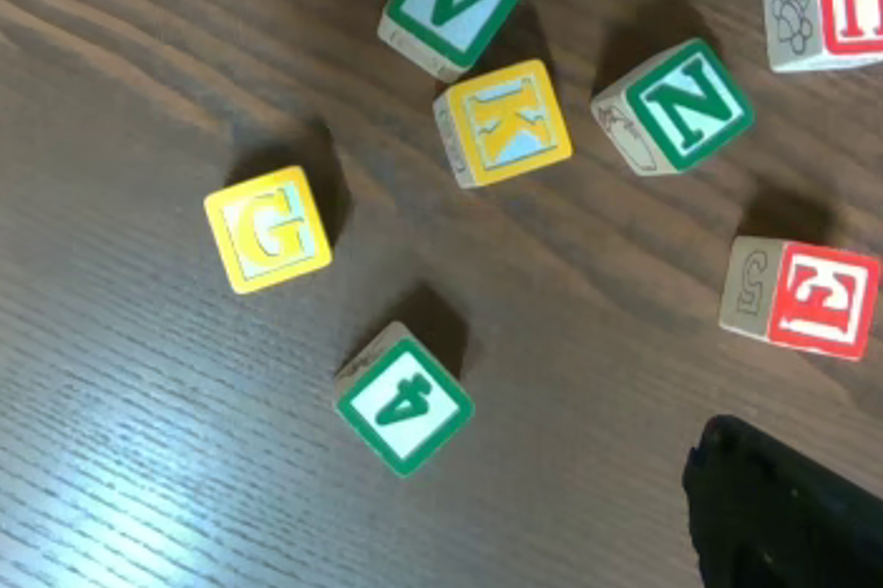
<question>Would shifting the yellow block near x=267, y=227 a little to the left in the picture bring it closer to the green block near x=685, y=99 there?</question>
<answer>no</answer>
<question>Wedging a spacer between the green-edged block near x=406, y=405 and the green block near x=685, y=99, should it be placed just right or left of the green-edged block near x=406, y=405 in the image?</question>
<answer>right</answer>
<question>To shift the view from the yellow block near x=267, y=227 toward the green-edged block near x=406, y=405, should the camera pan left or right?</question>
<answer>right</answer>
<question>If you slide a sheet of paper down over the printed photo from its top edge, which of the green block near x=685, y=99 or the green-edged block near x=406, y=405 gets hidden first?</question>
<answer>the green block</answer>
